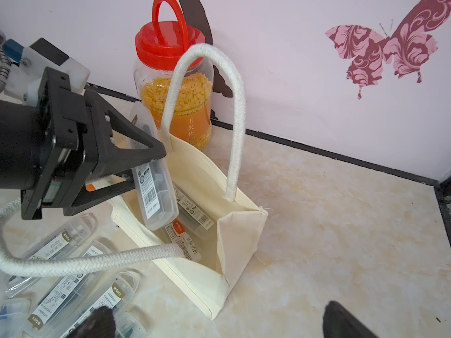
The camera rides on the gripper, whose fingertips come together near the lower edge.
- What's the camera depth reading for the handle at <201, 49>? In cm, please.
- The depth at the handle at <201, 49> is 20.0 cm.
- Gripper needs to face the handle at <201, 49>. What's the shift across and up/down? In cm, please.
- The alignment correction needed for the handle at <201, 49> in the gripper's frame is 1.8 cm left and 10.4 cm up.
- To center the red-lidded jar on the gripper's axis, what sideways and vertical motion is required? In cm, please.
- Lining the jaws up with the red-lidded jar requires a translation of 8.6 cm left and 12.9 cm up.
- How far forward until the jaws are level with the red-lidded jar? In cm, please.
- The approach-axis offset between the TCP and the red-lidded jar is 33.2 cm.
